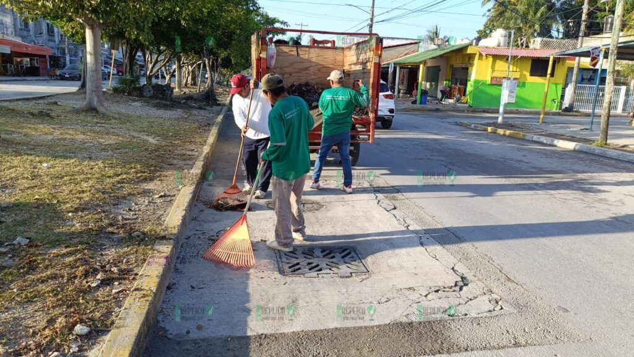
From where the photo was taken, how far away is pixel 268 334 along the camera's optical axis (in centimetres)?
329

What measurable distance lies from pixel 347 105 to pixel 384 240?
2538mm

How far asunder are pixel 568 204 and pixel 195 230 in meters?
5.33

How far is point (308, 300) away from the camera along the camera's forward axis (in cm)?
378

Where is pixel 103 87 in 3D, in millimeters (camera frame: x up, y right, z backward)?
(5002, -11683, -25391)

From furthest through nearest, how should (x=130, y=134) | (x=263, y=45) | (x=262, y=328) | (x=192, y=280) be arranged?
(x=130, y=134) > (x=263, y=45) > (x=192, y=280) > (x=262, y=328)

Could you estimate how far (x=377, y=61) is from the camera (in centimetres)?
844

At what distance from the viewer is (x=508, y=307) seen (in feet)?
12.2

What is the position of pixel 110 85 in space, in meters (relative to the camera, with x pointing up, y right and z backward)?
(4.05, -8.98, -20.16)

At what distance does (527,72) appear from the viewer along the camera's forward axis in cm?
3086

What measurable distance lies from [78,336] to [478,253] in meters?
3.73

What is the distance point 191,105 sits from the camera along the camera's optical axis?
67.7ft

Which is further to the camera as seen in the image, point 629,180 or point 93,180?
point 629,180

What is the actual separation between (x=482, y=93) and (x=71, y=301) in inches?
1209

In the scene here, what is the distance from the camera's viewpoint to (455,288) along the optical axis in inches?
159

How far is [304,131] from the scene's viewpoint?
465 cm

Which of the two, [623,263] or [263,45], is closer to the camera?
[623,263]

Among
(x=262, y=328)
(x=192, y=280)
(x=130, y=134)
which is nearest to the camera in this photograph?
(x=262, y=328)

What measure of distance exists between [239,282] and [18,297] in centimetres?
163

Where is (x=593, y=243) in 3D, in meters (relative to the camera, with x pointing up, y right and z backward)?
(-0.73, 3.13, -5.24)

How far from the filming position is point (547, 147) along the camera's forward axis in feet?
43.6

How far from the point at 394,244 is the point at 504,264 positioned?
1123mm

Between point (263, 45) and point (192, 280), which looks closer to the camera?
point (192, 280)
